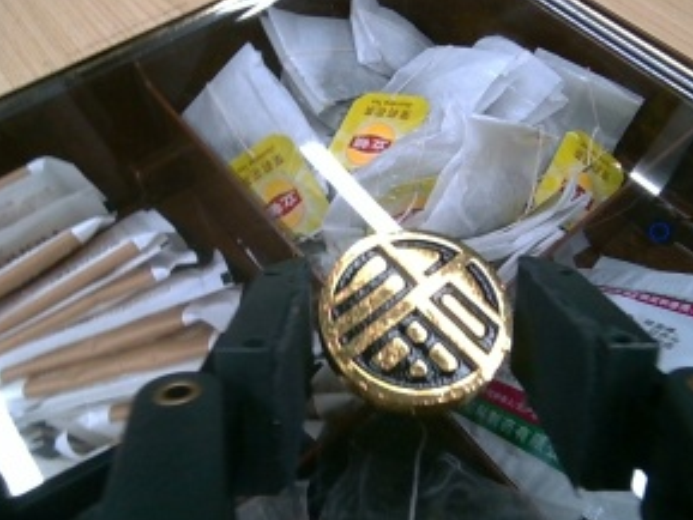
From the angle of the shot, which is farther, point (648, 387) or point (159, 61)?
point (159, 61)

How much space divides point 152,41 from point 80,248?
6.7 centimetres

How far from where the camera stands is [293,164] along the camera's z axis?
0.529 ft

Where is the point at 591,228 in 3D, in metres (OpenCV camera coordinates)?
(0.071, -0.009, 0.147)

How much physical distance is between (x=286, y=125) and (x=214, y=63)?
0.125 feet

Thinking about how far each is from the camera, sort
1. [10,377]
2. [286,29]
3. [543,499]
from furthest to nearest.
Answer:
[286,29] > [10,377] > [543,499]

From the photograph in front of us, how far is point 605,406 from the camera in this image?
6.9 cm

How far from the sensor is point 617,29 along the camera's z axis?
0.162 metres

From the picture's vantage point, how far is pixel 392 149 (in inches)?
5.51

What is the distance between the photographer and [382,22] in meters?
0.193

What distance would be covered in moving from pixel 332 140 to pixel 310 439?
0.097 meters

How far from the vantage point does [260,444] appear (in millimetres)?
73

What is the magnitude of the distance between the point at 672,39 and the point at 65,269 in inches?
11.38

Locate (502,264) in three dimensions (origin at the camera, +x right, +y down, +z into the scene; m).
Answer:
(0.040, 0.001, 0.133)

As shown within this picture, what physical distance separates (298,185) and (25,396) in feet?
0.293

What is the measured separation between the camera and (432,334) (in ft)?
0.280

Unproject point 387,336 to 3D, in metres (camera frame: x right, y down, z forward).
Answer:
(0.007, 0.013, 0.085)

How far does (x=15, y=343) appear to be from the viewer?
0.440ft

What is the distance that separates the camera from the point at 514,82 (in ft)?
0.534

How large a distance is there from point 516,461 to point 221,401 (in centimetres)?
6.9

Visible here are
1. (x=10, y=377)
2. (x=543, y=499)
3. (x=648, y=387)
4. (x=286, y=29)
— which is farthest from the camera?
(x=286, y=29)

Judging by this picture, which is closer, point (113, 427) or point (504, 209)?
point (113, 427)
